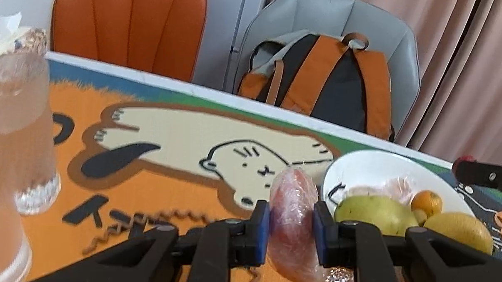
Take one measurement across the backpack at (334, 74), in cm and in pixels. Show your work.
Actual span ≈ 34.2 cm
Endpoints: (254, 50), (390, 92)
Span in the image = sqrt((390 - 254)^2 + (92 - 50)^2) = 142 px
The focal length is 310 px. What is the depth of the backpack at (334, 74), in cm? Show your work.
Depth = focal length * actual span / span in the image = 310 * 34.2 / 142 = 74.7 cm
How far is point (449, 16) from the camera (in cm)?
130.6
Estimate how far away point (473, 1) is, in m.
1.24
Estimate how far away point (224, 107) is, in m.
0.44
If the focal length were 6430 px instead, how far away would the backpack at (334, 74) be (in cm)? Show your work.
Depth = focal length * actual span / span in the image = 6430 * 34.2 / 142 = 1548.6 cm
